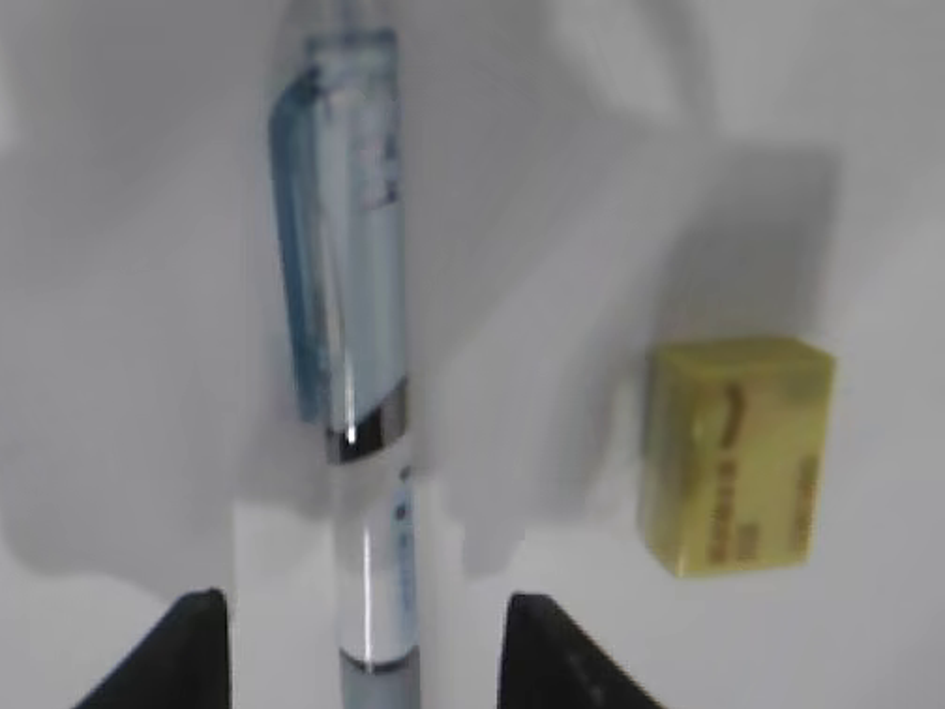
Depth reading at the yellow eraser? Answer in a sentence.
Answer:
The yellow eraser is at a depth of 0.126 meters.
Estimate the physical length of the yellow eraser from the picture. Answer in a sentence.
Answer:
Based on the photo, the length of the yellow eraser is estimated at 0.033 meters.
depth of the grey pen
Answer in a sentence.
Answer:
From the lens, the grey pen is about 0.109 meters away.
